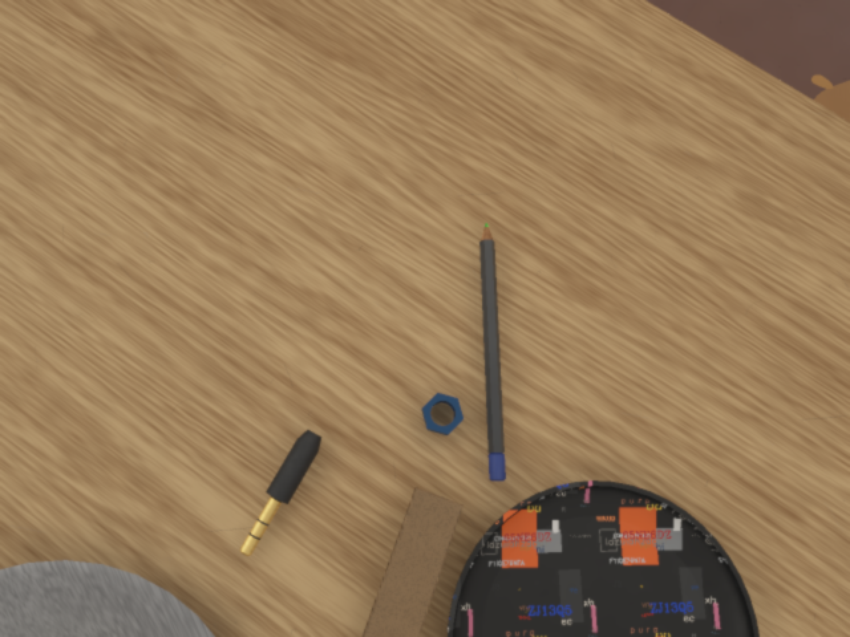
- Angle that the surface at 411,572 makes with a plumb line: 90°
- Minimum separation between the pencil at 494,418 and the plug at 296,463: 86 mm
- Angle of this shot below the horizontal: 76°
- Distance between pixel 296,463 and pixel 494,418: 103 mm
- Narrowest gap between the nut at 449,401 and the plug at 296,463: 53 mm
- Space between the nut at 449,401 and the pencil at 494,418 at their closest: 13 mm
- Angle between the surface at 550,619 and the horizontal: 0°
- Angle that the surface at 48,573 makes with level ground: 15°
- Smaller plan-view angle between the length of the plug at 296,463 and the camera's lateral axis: 61°
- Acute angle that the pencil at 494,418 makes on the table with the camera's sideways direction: 89°
